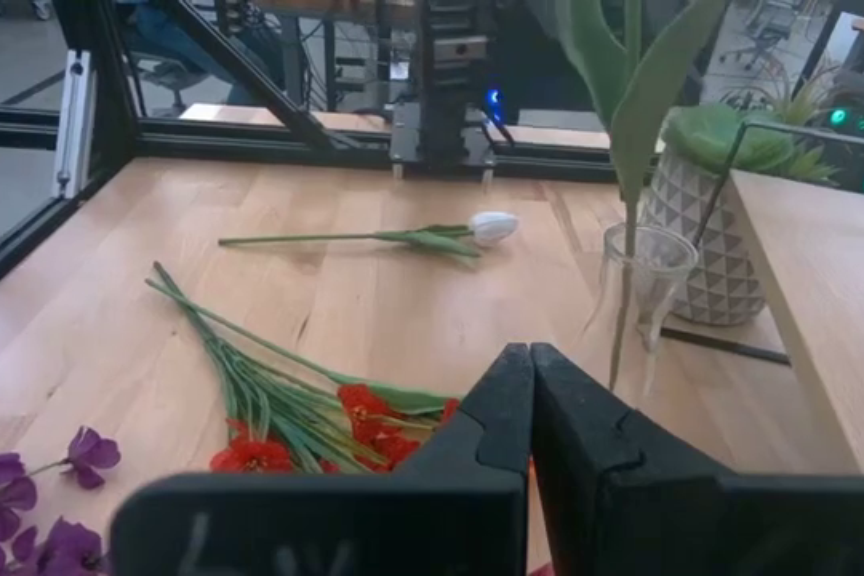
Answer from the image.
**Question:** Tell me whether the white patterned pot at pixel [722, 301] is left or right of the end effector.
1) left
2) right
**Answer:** 2)

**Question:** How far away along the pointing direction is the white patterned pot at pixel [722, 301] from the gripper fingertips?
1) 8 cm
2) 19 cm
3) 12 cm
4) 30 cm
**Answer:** 4)

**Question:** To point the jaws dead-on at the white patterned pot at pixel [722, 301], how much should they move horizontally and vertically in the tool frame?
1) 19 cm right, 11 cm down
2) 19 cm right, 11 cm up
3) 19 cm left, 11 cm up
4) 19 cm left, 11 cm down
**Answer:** 1)

